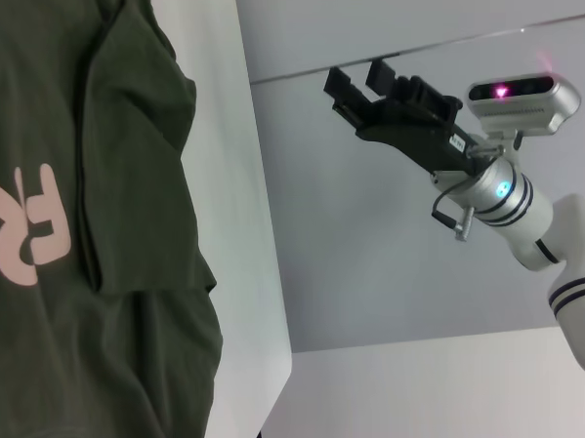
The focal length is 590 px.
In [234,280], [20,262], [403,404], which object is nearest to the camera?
[20,262]

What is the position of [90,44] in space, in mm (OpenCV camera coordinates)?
(-116, -101, 343)

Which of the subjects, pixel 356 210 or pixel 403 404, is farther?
pixel 403 404

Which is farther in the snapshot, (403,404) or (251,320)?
(403,404)

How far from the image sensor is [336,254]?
816mm

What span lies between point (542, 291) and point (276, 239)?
348mm

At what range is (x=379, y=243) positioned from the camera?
804 mm

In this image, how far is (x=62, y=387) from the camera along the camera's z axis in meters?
0.27

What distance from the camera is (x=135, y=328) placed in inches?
13.79

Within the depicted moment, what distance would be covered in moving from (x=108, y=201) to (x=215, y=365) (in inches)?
5.89

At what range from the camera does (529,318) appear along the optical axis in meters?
0.78

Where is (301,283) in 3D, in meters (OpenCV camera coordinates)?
(0.012, 0.090, 0.829)

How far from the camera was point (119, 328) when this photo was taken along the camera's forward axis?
0.33 meters

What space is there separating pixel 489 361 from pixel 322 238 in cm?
87.2

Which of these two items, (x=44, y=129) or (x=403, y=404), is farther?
(x=403, y=404)

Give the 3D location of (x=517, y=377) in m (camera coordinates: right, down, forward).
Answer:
(0.535, 0.378, 1.446)

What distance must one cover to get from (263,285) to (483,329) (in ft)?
1.01

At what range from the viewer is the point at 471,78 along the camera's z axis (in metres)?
0.76

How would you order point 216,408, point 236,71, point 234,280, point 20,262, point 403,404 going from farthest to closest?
point 403,404, point 236,71, point 234,280, point 216,408, point 20,262

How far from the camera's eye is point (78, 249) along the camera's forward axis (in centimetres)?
30.5

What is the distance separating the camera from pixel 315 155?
80.8 centimetres

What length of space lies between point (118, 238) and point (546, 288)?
608mm

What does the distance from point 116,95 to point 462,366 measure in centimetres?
141.0
